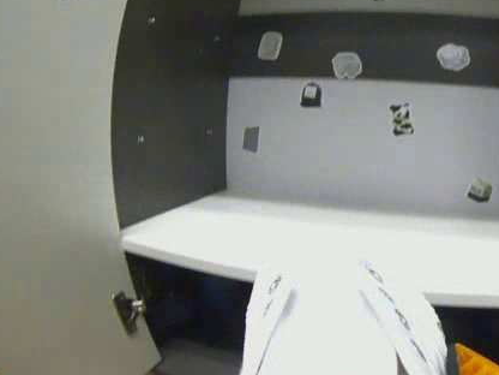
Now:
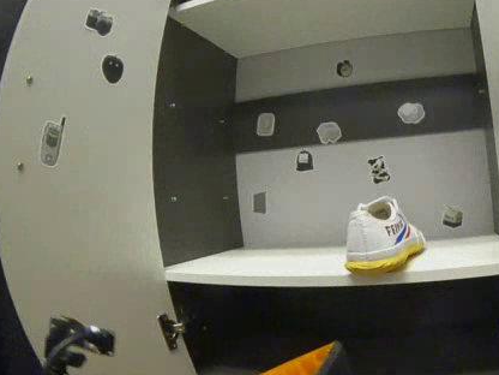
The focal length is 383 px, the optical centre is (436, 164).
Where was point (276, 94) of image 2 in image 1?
[289, 11]
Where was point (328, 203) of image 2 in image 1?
[332, 150]
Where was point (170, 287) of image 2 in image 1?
[128, 259]
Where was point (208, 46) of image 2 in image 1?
out of view
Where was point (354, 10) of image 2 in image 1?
out of view
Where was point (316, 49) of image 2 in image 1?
out of view
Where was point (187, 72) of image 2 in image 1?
out of view
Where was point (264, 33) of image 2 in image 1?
out of view
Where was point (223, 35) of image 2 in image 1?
out of view
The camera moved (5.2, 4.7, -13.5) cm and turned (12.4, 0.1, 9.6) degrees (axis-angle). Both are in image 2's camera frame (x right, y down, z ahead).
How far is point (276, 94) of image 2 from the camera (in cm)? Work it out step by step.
Match in image 1: (289, 11)
Lens distortion: too large to triangulate
Depth ≈ 72.4 cm
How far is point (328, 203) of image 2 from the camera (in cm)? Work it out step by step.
Match in image 1: (332, 150)
Lens distortion: too large to triangulate
Depth ≈ 70.8 cm
